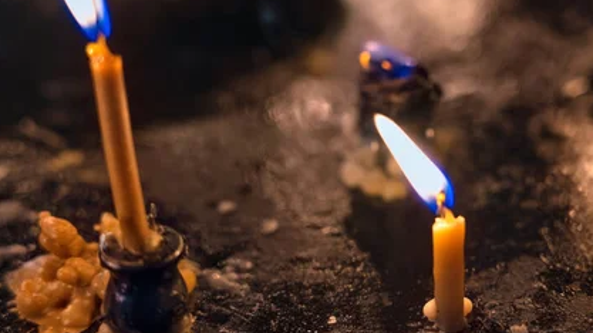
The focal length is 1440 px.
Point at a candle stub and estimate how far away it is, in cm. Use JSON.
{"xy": [448, 275], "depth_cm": 35.2}
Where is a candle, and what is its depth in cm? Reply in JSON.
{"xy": [100, 70], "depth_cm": 31.3}
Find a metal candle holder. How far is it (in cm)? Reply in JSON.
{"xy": [145, 299], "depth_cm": 34.2}
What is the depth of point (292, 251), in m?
0.401
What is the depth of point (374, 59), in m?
0.430
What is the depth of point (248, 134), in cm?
46.2
